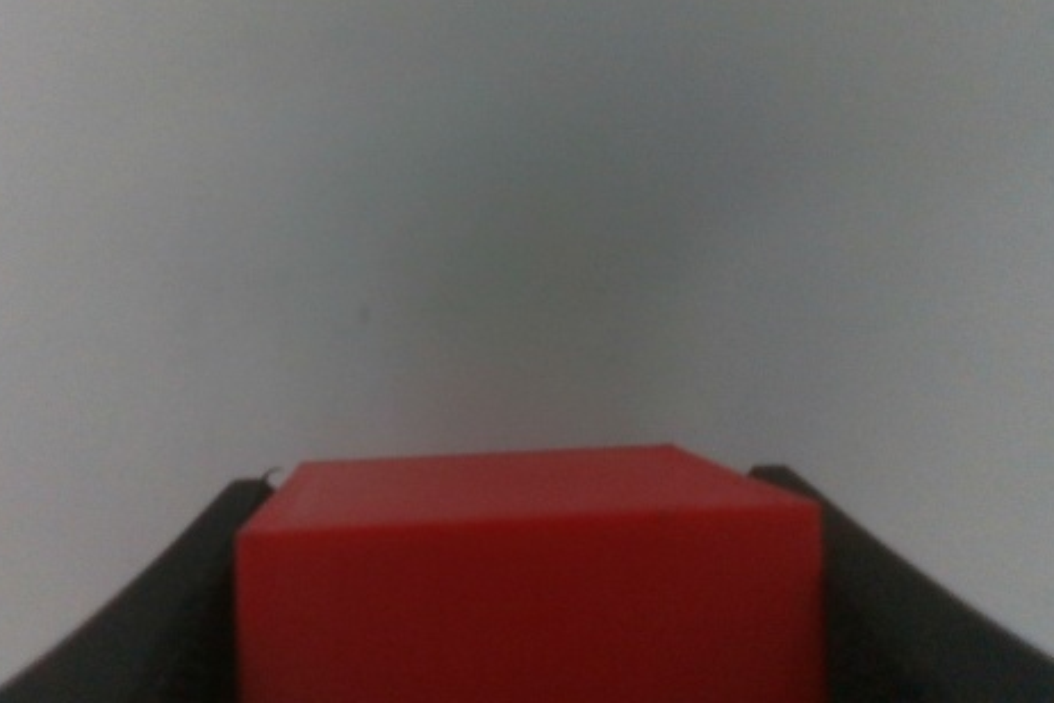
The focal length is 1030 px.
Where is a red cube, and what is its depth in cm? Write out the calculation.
Pixel: (590, 576)
Edge pixels: (237, 574), (820, 574)
Span in the image = 820 - 237 = 583 px
True span ≈ 5.3 cm
Depth = focal length · true span / span in the image = 1030 · 5.3 / 583 = 9.4 cm
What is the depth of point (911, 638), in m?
0.080
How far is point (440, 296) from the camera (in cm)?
18.0
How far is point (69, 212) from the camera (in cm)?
17.4
